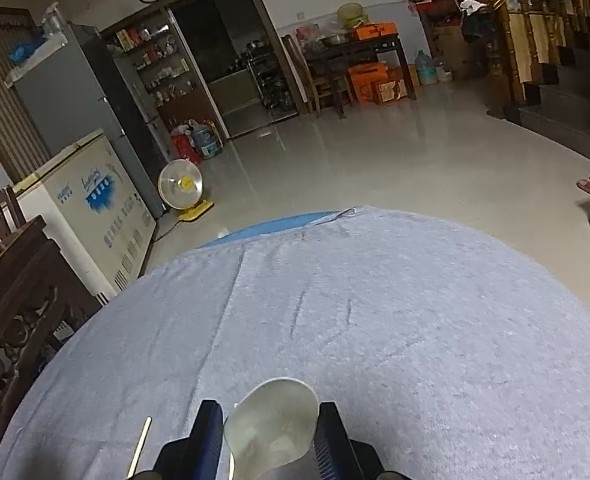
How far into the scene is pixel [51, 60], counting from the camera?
Around 209.2 centimetres.
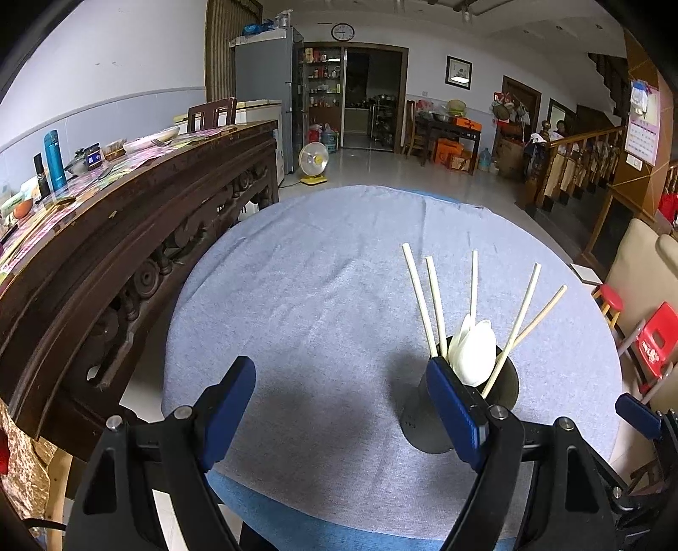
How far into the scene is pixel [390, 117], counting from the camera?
Around 406.8 centimetres.
